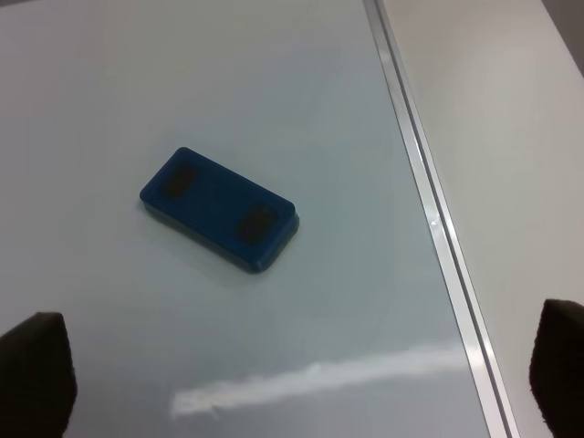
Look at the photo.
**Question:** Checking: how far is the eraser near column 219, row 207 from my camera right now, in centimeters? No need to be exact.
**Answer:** 39 cm.

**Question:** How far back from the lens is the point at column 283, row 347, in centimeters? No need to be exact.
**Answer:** 37 cm.

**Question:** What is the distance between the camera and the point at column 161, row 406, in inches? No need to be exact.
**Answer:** 14 in.

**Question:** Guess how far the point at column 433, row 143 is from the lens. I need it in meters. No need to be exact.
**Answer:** 0.43 m.

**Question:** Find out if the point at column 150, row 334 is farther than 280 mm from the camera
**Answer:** Yes.

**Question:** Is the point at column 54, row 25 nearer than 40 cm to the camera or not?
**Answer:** No.

